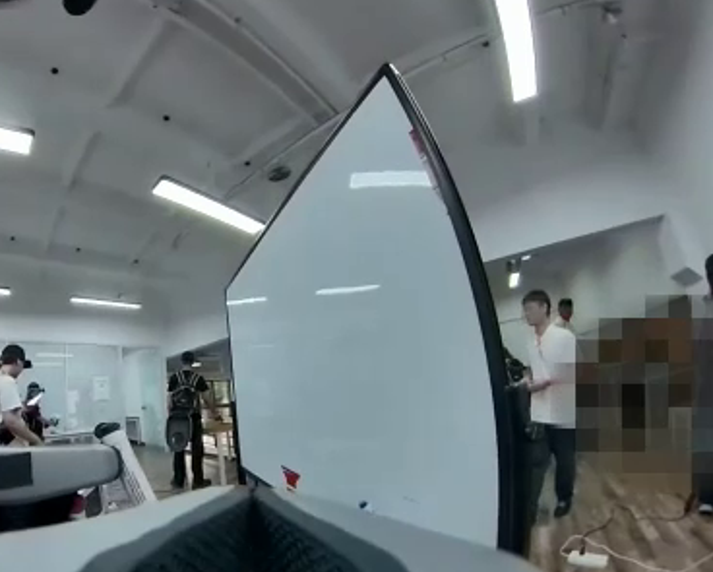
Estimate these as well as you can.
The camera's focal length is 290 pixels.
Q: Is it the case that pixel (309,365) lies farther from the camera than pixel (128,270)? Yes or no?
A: no
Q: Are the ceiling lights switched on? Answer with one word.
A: Yes
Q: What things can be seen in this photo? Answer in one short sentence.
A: A large board, several people, ceiling lights, a backpack, and a white power strip with a cable on the floor.
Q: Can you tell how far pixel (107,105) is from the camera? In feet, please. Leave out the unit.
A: 6.0
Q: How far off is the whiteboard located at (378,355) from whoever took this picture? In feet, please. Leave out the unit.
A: 1.8
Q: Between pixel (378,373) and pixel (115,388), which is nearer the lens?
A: pixel (378,373)
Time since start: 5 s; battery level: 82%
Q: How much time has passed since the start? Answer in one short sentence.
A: 5 seconds have passed since the start.
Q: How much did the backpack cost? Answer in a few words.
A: Can't tell from the photo.
